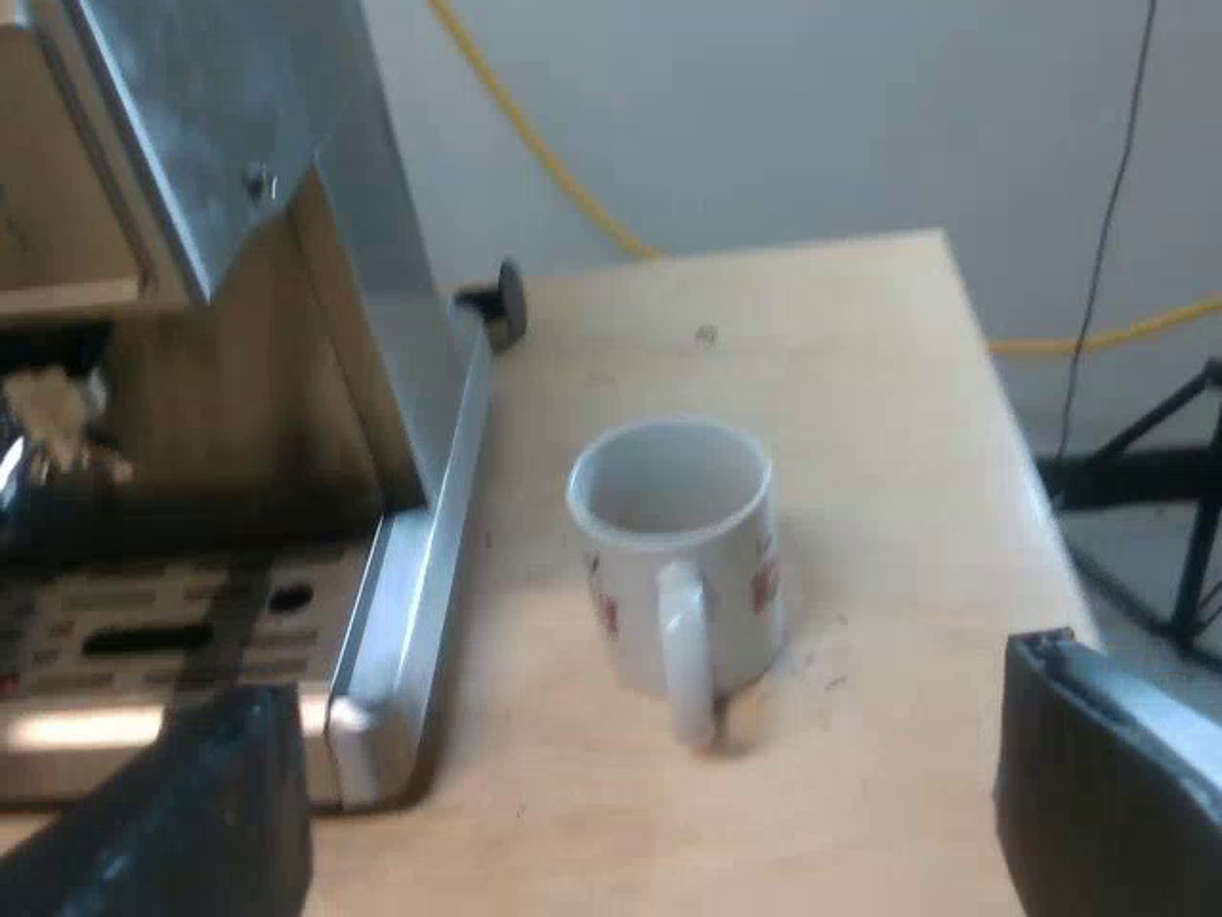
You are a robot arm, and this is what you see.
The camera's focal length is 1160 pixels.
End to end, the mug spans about 5.4 in.
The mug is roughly 3.0 in across.
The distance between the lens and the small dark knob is 28.4 in.
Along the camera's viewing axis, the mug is 16.9 in out.
